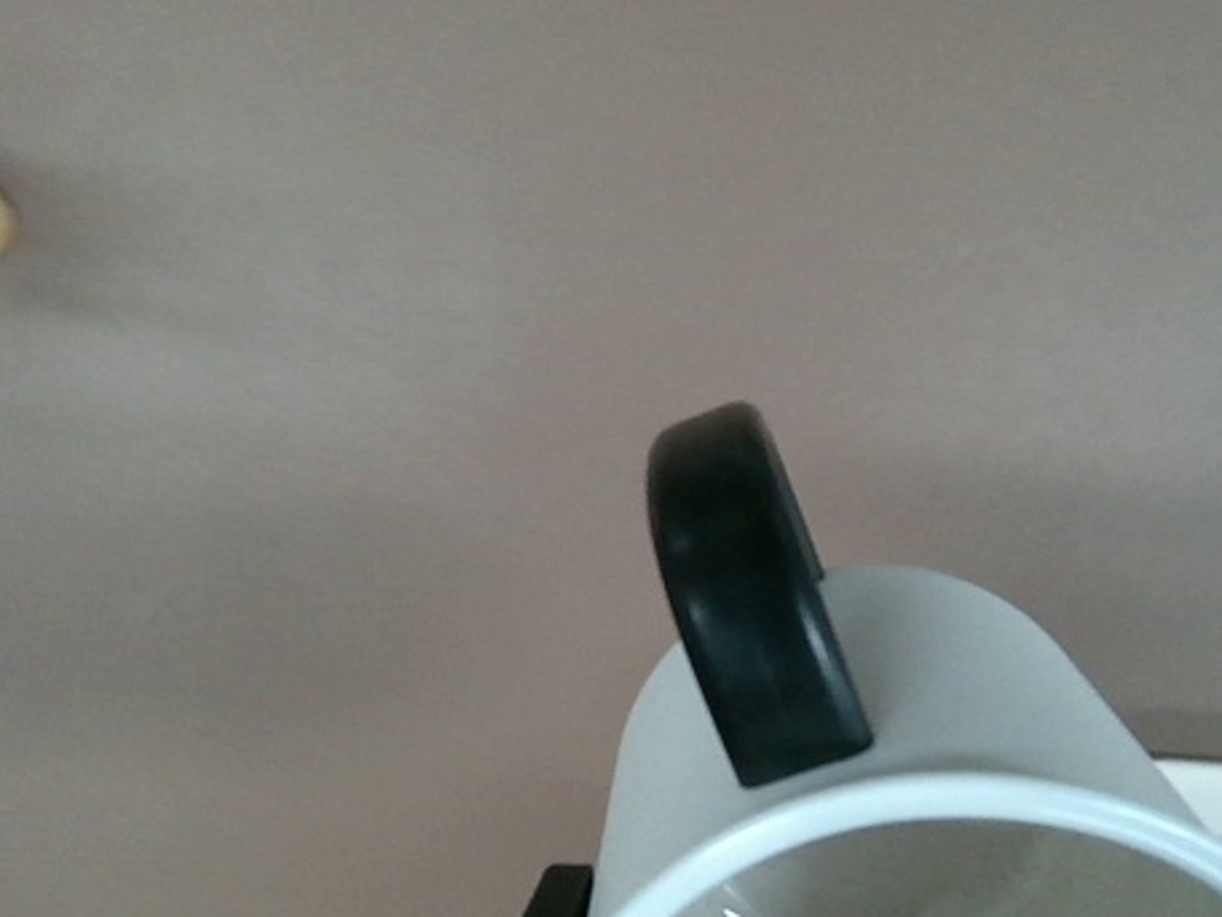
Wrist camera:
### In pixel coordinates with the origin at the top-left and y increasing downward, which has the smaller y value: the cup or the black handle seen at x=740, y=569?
The black handle.

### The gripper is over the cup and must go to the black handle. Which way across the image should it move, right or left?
Left.

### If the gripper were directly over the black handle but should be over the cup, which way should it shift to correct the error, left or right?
Right.

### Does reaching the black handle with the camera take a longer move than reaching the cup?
No.

